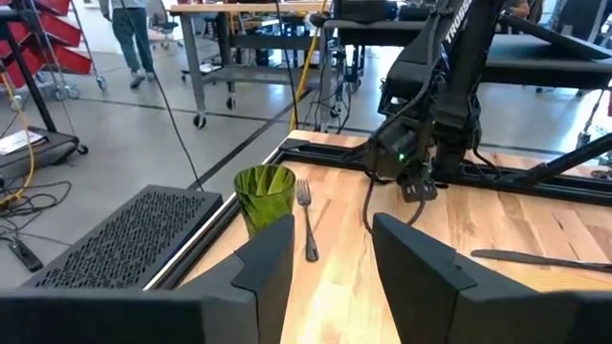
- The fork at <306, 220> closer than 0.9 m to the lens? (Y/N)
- Y.
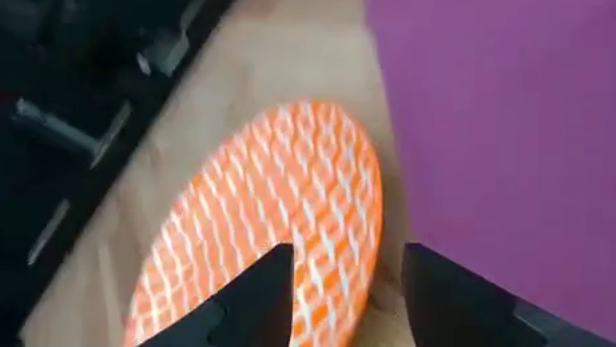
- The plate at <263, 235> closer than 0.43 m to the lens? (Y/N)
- Y.
